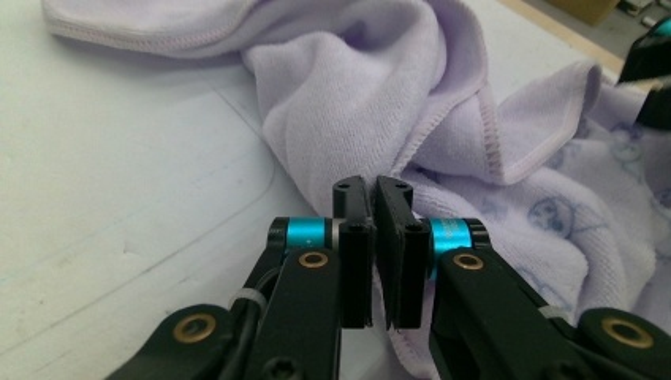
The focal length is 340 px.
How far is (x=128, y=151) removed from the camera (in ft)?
0.504

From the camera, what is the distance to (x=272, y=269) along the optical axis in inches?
2.99

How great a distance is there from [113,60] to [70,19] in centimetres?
2.4

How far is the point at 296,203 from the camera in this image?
15.6 cm

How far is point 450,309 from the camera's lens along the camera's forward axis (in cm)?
6.5

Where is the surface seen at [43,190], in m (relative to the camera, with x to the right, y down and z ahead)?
(-0.115, 0.001, 0.134)

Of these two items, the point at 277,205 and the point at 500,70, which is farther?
the point at 500,70

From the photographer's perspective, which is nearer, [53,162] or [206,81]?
[53,162]

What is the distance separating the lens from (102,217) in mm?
133

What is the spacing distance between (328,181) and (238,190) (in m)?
0.053

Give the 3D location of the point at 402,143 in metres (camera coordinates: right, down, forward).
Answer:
(0.023, -0.015, 0.114)

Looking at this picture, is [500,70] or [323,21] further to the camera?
[500,70]

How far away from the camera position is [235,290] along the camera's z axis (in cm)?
12.8

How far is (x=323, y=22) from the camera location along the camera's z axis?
18.2 cm

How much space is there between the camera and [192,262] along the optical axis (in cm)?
13.1

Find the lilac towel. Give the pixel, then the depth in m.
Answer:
(380, 102), 0.118 m

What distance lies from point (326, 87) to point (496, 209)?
76 millimetres
